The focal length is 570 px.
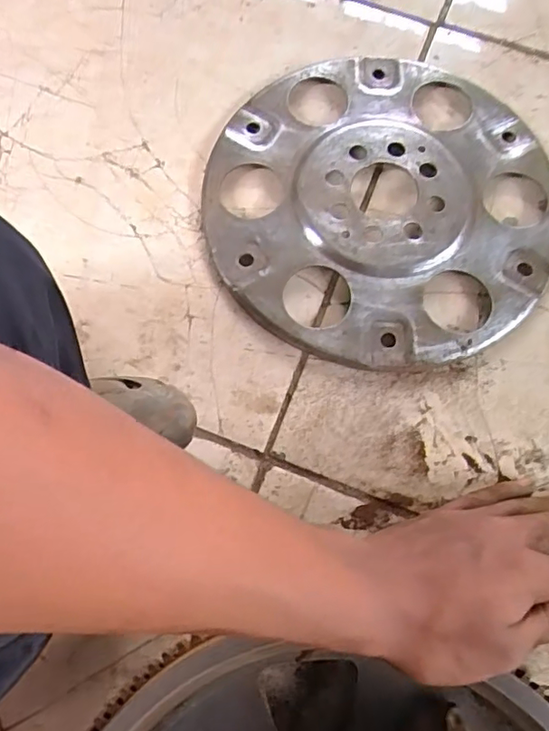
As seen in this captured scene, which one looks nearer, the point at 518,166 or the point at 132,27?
the point at 518,166

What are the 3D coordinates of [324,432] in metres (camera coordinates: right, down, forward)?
(0.033, 0.044, 0.383)

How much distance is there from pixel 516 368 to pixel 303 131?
23.7 cm

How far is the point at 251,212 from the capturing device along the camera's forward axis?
435 mm

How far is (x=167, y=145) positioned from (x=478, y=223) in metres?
0.246

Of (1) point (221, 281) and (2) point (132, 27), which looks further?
(2) point (132, 27)

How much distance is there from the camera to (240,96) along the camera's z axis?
0.455m

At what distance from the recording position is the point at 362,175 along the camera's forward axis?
0.427 meters

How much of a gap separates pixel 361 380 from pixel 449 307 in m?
0.082

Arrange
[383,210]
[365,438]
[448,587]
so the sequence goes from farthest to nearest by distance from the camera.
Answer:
[383,210]
[365,438]
[448,587]

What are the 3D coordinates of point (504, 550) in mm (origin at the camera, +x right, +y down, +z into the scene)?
(116, 93, 291)

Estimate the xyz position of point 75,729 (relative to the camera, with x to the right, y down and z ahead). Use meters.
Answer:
(-0.117, 0.213, 0.338)

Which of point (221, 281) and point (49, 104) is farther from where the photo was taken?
point (49, 104)

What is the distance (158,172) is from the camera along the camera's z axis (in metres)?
0.444

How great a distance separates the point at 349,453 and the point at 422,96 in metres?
0.287

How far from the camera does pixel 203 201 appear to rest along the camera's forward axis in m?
0.433

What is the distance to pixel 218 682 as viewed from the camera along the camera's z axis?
32.0 centimetres

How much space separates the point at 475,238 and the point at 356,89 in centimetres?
15.3

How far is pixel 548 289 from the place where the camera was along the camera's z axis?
0.402 meters

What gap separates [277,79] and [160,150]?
110mm

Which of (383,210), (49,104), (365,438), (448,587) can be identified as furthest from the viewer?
(49,104)

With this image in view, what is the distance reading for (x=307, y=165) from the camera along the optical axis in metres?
0.424

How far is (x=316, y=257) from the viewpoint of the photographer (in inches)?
16.04
